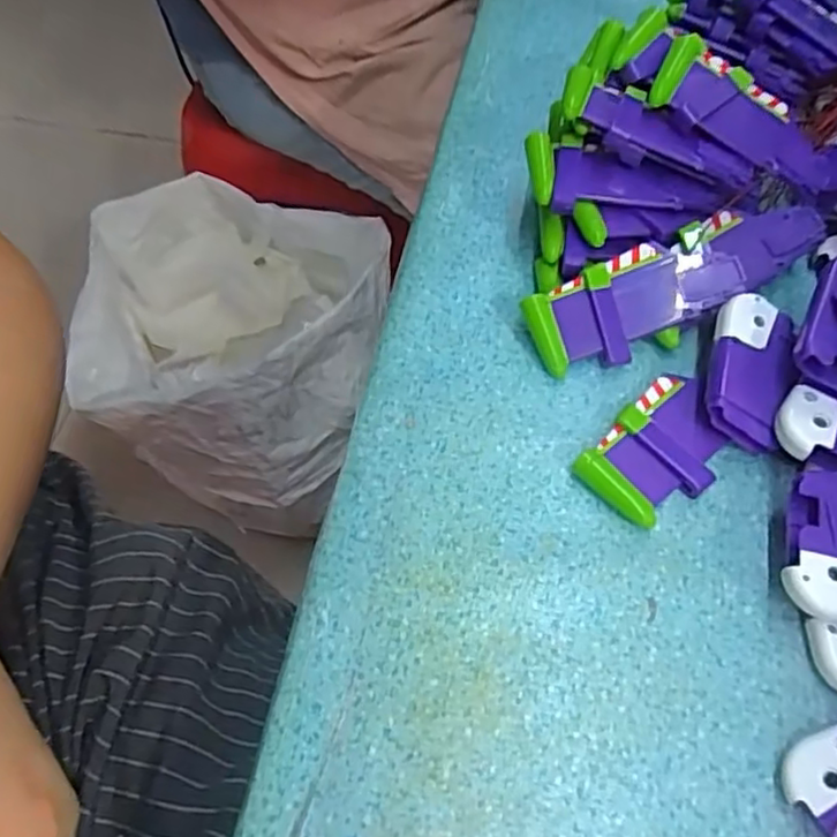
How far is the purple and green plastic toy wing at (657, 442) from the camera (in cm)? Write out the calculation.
Opposite edges: (698, 382), (590, 491)
Actual span ≈ 6.2 cm
Apparent span = √((698 - 590)² + (491 - 382)²) = 153 px
Focal length ≈ 740 px
Depth = focal length × actual span / apparent span = 740 × 6.2 / 153 = 30.0 cm
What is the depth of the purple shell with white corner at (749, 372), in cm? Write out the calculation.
Opposite edges: (765, 298), (736, 444)
Actual span ≈ 6.0 cm
Apparent span = √((765 - 736)² + (444 - 298)²) = 149 px
Depth = focal length × actual span / apparent span = 740 × 6.0 / 149 = 29.8 cm
